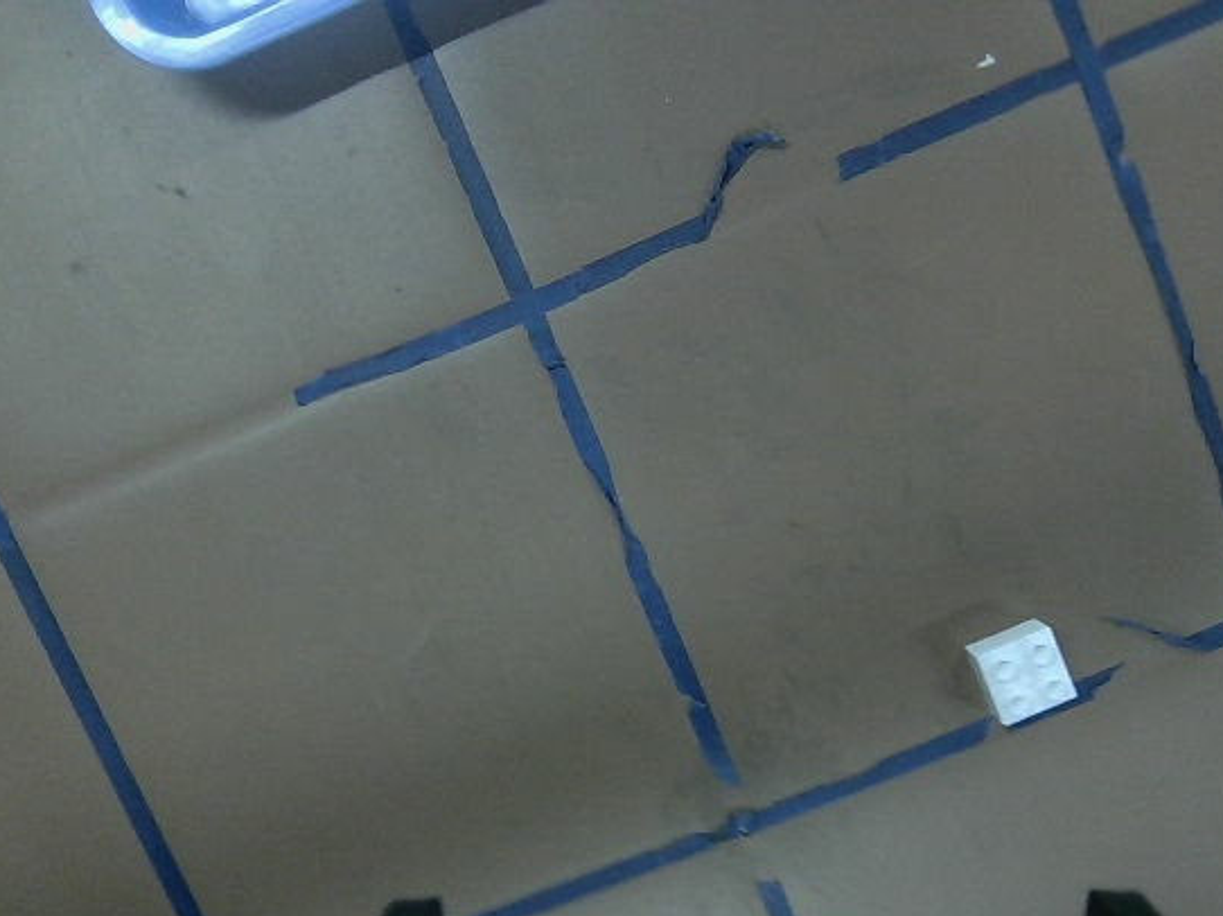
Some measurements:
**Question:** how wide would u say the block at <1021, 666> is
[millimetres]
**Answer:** 34 mm

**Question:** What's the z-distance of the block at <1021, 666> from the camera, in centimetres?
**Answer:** 41.6 cm

